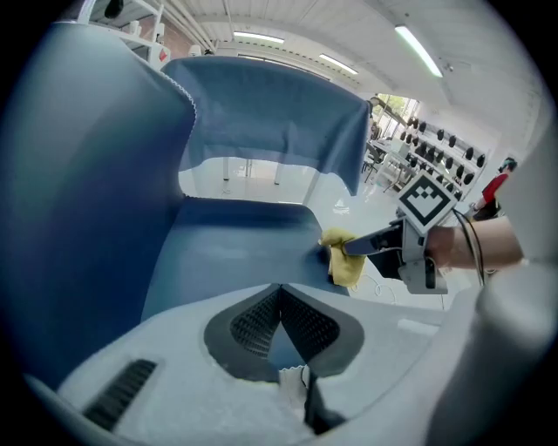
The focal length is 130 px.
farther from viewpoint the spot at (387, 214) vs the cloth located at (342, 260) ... the spot at (387, 214)
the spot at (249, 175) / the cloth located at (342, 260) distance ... 1283 millimetres
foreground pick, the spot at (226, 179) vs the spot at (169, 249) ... the spot at (169, 249)
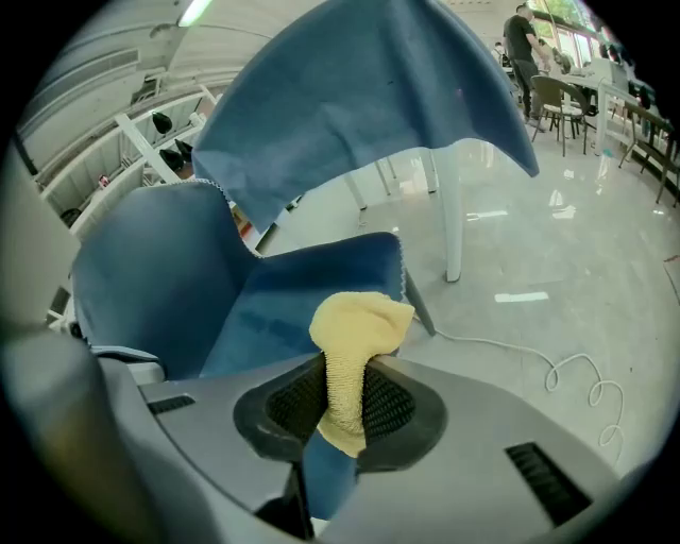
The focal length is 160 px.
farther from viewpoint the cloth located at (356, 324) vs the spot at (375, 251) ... the spot at (375, 251)
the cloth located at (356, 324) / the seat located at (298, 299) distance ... 159 millimetres
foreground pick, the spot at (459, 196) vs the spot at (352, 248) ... the spot at (352, 248)
